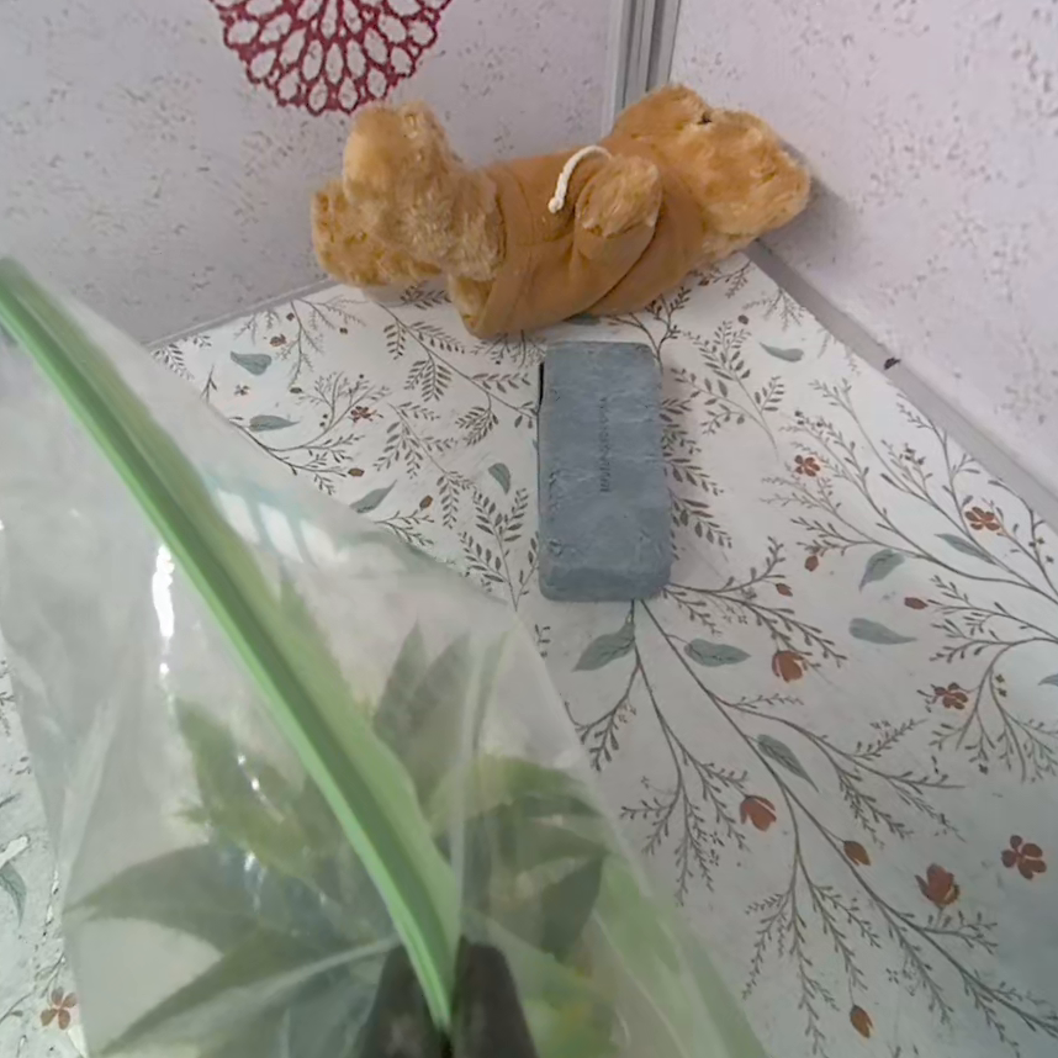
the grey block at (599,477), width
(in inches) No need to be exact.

3

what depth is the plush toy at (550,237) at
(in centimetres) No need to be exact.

50

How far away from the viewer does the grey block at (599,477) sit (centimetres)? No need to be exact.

45

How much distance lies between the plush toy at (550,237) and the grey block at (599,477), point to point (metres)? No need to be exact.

0.15

